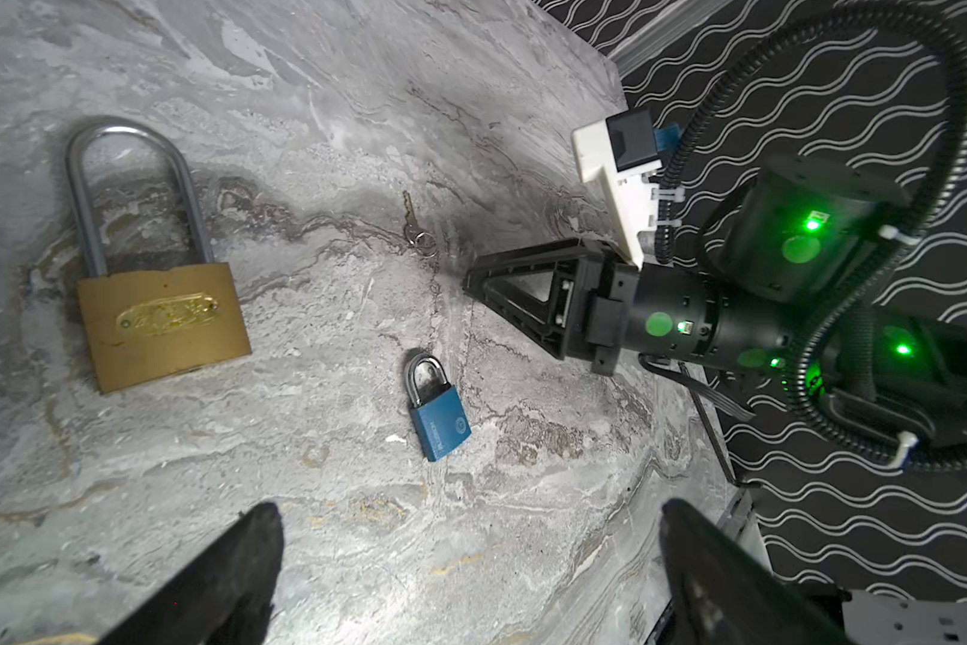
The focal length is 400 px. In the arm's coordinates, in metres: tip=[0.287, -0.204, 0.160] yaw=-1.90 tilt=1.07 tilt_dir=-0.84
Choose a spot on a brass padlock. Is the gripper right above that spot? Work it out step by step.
Brass padlock: at (164, 327)
Going straight down, the gripper lands at: (263, 505)
Offset right in the picture ≈ -0.059 m
Offset up in the picture ≈ 0.068 m
Picture right, in the arm's axes = (cos(yaw), sin(yaw)) = (cos(-1.90), sin(-1.90)) = (-0.323, -0.946)
Picture up, in the arm's axes = (-sin(yaw), cos(yaw)) = (0.946, -0.323)
Move = offset right * picture right + offset up * picture up = -0.059 * (-0.323, -0.946) + 0.068 * (0.946, -0.323) = (0.083, 0.034) m
Target = tip + move = (0.287, -0.204) + (0.083, 0.034) = (0.370, -0.170) m
Length of the move = sqrt(0.083^2 + 0.034^2) = 0.090 m
Lined up (within 0.02 m)? 0.090 >= 0.02, so no
